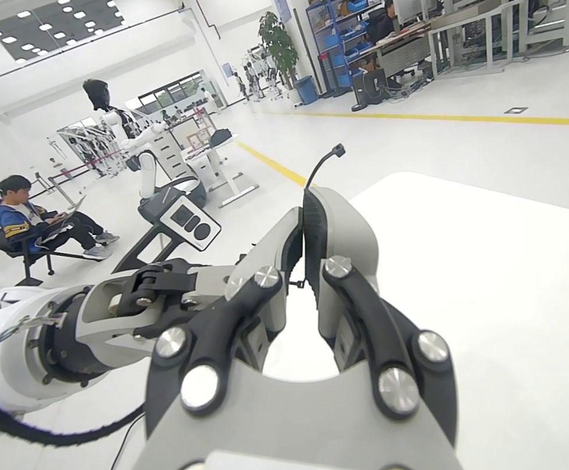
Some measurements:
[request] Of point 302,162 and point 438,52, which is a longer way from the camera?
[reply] point 438,52
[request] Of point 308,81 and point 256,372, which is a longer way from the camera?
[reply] point 308,81
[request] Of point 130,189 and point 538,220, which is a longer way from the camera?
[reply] point 130,189
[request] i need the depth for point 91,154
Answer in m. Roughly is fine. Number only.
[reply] 5.4
